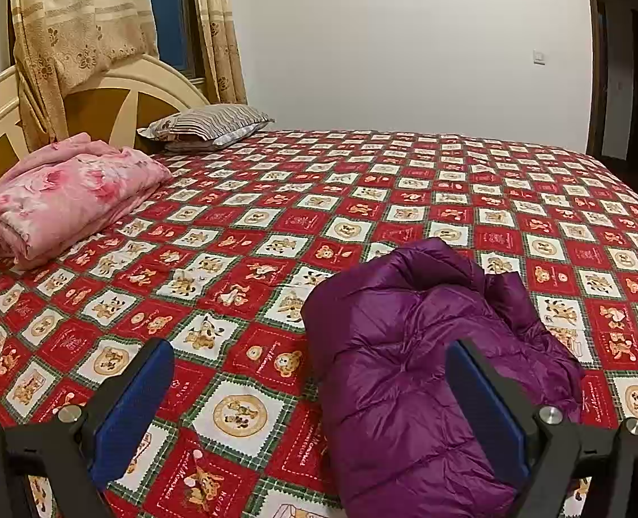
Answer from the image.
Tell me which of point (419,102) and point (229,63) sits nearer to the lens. Point (229,63)
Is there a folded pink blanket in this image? Yes
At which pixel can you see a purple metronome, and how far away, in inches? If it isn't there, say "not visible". not visible
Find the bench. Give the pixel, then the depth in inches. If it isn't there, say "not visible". not visible
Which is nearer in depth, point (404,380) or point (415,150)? Point (404,380)
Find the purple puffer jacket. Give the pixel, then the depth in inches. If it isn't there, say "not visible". (424,361), 11.0 inches
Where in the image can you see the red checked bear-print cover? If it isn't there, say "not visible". (304,214)
